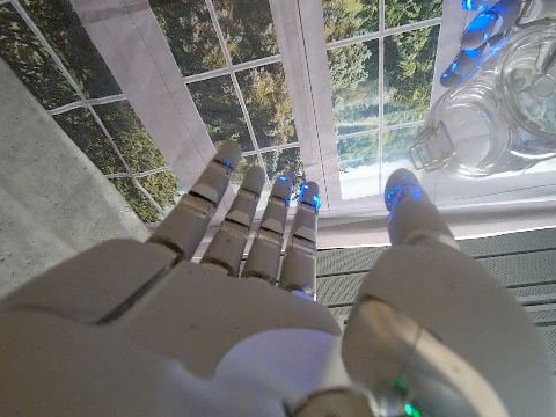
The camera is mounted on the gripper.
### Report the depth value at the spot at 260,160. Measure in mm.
Estimated at 747 mm.

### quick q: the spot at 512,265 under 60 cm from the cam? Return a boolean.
false

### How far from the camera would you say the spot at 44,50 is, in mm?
Maybe 626 mm.

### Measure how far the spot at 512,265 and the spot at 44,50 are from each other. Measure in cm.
Roughly 202.3 cm in a straight line.

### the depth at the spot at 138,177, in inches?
It's about 32.4 in away.

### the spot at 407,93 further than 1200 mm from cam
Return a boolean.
false

